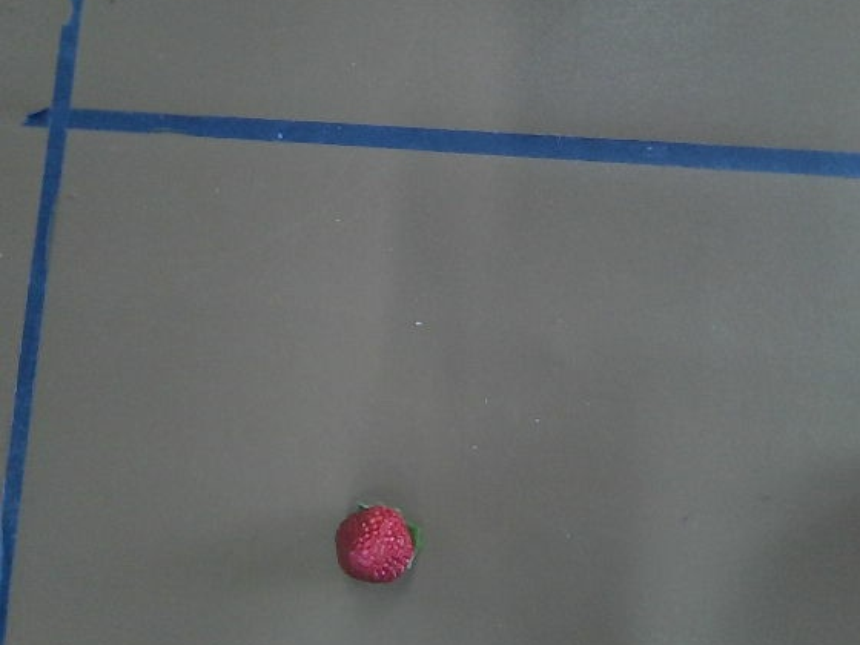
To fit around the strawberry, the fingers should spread 3.3 centimeters.
